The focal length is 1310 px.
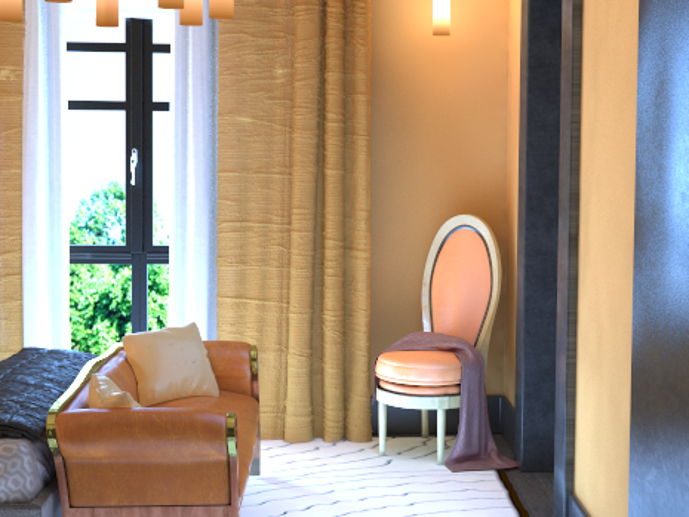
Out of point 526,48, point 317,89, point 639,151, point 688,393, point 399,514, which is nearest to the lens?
point 688,393

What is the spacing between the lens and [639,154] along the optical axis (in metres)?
3.00

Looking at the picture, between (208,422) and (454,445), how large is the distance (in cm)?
235

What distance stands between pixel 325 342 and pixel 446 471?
0.97 m

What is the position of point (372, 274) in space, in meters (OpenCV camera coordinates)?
(0.15, 0.08, 6.74)

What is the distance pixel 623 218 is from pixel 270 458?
8.85ft

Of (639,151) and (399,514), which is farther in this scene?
(399,514)

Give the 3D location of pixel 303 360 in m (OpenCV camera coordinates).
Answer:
(-0.20, 0.50, 6.54)

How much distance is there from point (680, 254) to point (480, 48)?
4139mm

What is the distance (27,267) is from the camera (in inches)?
258

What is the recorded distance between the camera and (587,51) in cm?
469

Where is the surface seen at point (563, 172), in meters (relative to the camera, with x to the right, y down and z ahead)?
(0.83, -0.33, 4.95)

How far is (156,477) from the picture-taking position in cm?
447

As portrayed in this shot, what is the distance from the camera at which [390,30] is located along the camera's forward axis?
6.63 meters

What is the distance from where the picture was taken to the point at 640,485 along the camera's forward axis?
2987 mm

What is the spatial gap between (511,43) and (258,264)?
1.69 metres

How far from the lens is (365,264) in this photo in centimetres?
653

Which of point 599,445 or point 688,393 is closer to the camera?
point 688,393

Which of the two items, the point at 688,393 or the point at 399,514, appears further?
the point at 399,514

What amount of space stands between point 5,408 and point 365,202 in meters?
2.43

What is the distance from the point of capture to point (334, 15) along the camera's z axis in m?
6.40

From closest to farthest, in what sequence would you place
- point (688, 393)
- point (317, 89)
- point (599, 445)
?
1. point (688, 393)
2. point (599, 445)
3. point (317, 89)

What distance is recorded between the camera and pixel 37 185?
6515 mm
